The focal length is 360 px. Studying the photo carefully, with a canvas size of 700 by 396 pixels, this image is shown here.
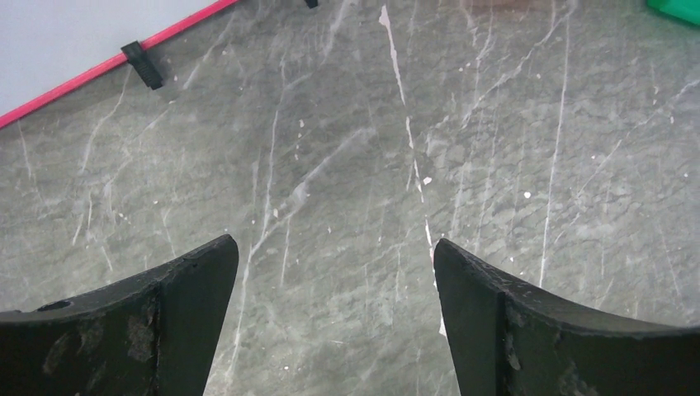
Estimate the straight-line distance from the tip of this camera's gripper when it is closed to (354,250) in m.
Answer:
0.173

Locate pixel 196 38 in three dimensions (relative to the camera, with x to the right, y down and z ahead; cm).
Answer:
(-13.1, -13.9, 30.3)

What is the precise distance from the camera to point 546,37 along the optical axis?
388 millimetres

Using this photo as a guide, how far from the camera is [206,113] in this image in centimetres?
30.0

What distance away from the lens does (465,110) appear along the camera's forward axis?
14.06 inches

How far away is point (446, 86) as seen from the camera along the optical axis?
35.5 cm

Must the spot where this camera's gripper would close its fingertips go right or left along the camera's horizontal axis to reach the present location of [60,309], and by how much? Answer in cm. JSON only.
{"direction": "left", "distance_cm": 5.2}

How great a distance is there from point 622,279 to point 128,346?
467 mm

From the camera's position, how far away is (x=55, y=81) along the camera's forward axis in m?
0.254

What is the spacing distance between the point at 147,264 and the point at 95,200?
2.50 inches

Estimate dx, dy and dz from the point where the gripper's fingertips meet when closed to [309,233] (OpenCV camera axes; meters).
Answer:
(-0.029, 0.011, 0.163)

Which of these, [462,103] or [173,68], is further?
[462,103]

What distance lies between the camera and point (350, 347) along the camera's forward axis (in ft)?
1.023

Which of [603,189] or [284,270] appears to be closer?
[284,270]

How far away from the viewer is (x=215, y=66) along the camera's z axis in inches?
12.02

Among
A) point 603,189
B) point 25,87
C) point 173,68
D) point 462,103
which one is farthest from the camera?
point 603,189

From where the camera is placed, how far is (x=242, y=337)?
29.2 cm

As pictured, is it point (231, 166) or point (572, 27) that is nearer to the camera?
point (231, 166)

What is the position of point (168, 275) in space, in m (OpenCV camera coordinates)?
(-0.049, 0.020, 0.096)

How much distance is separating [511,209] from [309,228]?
20.5cm

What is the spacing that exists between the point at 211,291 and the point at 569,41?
1.489ft

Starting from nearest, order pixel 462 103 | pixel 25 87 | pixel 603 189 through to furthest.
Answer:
pixel 25 87, pixel 462 103, pixel 603 189

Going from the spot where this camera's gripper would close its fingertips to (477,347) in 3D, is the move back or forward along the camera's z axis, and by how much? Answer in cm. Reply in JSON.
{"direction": "back", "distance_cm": 5.1}

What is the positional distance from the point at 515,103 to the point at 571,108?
0.236ft

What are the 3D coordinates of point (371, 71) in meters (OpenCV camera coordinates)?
(0.021, -0.122, 0.338)

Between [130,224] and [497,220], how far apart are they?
330 mm

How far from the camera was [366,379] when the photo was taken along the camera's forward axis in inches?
12.31
